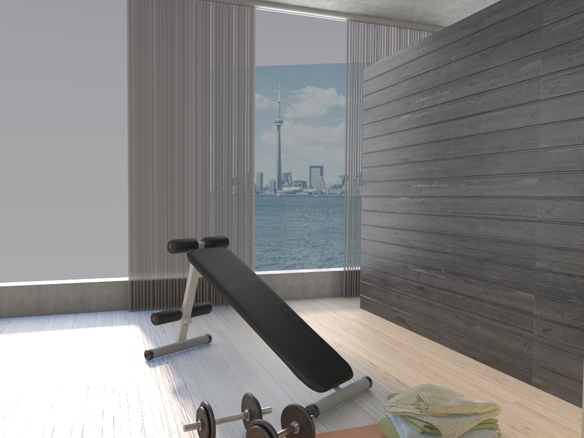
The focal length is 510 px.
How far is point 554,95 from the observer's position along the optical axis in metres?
2.57

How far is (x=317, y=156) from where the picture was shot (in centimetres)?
3385

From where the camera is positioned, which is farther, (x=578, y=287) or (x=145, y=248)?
(x=145, y=248)

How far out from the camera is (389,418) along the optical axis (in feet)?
7.07

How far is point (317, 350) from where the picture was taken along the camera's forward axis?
261cm

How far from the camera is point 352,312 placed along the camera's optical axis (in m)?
4.39

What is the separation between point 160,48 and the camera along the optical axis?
4330 mm

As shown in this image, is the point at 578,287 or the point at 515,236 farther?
the point at 515,236

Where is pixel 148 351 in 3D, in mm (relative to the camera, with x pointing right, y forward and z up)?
(-868, 3060, -799)

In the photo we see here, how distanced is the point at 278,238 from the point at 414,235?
3092cm

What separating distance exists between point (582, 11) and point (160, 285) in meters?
3.62

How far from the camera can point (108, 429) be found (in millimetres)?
2168

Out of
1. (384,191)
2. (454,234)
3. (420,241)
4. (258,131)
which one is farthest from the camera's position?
(258,131)

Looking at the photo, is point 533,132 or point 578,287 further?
point 533,132

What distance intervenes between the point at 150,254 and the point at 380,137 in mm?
2203

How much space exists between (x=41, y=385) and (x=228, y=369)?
99 centimetres

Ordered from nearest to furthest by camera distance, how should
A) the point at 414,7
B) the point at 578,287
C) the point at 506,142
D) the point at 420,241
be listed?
the point at 578,287 < the point at 506,142 < the point at 420,241 < the point at 414,7

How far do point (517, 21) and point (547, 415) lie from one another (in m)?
2.05

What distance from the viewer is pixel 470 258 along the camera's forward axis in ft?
10.4

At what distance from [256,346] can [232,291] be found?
787 mm

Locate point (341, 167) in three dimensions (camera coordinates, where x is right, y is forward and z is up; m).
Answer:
(3.28, 33.61, 3.39)

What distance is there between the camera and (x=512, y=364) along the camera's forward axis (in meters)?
2.84

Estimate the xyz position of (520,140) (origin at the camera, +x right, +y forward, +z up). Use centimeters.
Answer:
(126, 277, 43)
